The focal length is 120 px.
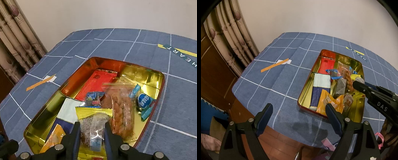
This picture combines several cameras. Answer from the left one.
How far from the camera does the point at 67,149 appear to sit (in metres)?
0.069

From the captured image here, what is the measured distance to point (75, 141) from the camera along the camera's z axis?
7.8cm

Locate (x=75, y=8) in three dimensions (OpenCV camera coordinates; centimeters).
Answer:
(-11.3, -38.2, 51.0)

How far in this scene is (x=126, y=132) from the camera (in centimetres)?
15.5

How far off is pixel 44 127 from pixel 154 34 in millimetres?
457

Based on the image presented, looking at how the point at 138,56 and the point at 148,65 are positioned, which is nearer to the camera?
the point at 148,65

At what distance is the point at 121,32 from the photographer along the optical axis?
17.56 inches

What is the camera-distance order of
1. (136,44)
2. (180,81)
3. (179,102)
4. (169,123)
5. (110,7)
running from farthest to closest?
1. (110,7)
2. (136,44)
3. (180,81)
4. (179,102)
5. (169,123)

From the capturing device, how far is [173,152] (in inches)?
4.88

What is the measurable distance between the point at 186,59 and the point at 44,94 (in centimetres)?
42.1

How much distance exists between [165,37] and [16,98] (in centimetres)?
59.4

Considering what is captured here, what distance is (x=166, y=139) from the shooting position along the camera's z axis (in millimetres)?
144

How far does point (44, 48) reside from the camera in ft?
3.267

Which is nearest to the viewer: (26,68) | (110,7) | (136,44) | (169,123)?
(169,123)

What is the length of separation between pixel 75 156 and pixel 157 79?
0.189 metres

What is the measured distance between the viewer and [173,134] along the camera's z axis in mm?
145

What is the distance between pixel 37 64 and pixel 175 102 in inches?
21.43

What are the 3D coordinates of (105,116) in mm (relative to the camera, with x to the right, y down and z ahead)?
(8, 38, 117)

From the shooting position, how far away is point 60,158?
0.202 feet

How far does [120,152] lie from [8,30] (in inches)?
42.77

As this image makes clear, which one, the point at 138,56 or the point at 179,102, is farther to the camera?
the point at 138,56

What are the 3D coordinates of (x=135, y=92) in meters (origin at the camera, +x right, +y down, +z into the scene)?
(0.066, 0.020, 0.196)
